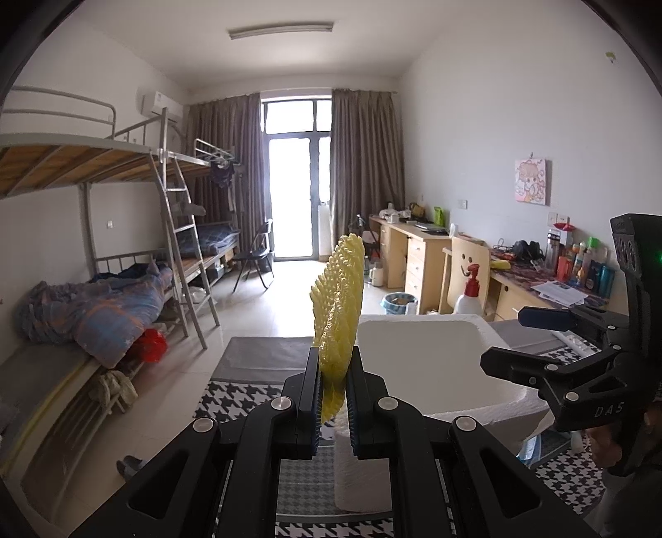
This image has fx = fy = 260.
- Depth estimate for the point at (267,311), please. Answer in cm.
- About 236.3cm
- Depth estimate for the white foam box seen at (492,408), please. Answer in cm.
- About 14.5cm
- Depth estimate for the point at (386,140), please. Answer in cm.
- About 332.7cm
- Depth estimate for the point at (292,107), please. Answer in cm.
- About 322.7cm
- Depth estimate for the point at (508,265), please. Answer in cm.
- About 103.3cm
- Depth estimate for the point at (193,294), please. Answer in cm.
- About 212.3cm
